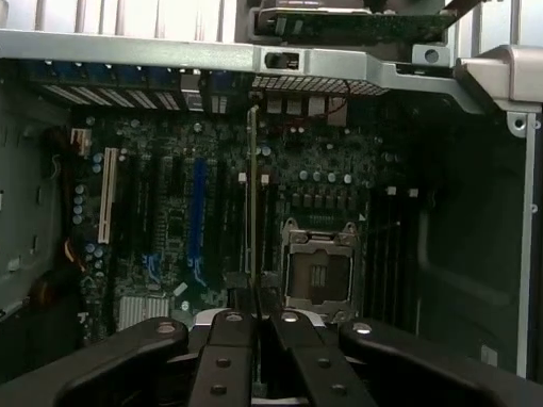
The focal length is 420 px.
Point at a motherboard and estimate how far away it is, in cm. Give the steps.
Pixel: (187, 198)
Edge pixels: (72, 226), (370, 214)
Apparent size = √((370 - 72)² + (226 - 214)²) = 298 px
True size ≈ 27.6 cm
Depth = focal length · true size / apparent size = 420 · 27.6 / 298 = 38.9 cm
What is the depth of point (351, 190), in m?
0.392
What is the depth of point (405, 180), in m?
0.391
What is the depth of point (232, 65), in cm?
24.3
